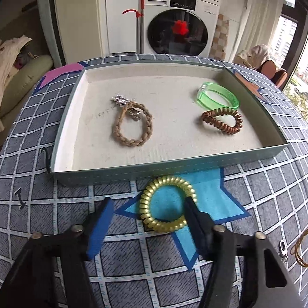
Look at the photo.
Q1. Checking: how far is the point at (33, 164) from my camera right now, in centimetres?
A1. 15.5cm

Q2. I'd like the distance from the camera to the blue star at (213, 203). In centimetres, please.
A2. 14.5cm

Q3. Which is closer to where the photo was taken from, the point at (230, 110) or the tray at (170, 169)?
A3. the tray at (170, 169)

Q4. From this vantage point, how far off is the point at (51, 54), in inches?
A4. 24.5in

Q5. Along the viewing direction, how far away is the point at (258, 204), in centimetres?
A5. 14.7cm

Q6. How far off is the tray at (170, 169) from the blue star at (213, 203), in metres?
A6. 0.063m

